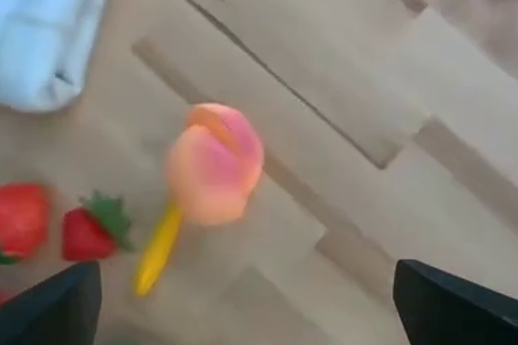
The pink-orange toy fruit at (215, 155) measures 46 millimetres across.
From where the picture was taken, the pink-orange toy fruit at (215, 155) is about 219 millimetres away.
The strawberry at (97, 225) is at a depth of 240 millimetres.
